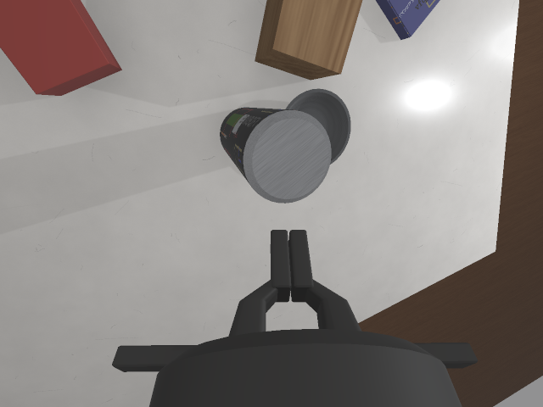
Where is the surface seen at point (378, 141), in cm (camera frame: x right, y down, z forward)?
(13.0, -7.5, 30.8)

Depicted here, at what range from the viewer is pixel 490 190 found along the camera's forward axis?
39.6 centimetres

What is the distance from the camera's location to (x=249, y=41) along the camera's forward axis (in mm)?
233

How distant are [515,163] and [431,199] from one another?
2036 millimetres

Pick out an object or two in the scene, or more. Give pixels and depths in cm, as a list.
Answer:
- block [307,36]: 19.0 cm
- bowl [327,115]: 27.2 cm
- can [277,151]: 13.7 cm

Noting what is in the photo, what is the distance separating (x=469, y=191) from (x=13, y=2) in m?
0.519

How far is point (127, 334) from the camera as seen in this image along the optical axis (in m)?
0.304

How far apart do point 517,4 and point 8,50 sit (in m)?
0.492

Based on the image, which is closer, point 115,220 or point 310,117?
point 310,117

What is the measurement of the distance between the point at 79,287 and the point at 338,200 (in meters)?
0.305

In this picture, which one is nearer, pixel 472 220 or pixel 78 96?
pixel 78 96

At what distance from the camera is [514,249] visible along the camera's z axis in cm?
213.1

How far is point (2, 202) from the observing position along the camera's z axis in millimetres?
222

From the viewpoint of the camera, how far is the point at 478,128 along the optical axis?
346mm

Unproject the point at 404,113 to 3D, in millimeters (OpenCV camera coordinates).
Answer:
(159, -108, 305)

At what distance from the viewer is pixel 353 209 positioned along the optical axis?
33.4cm

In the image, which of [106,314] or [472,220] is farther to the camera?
[472,220]

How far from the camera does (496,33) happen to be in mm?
302
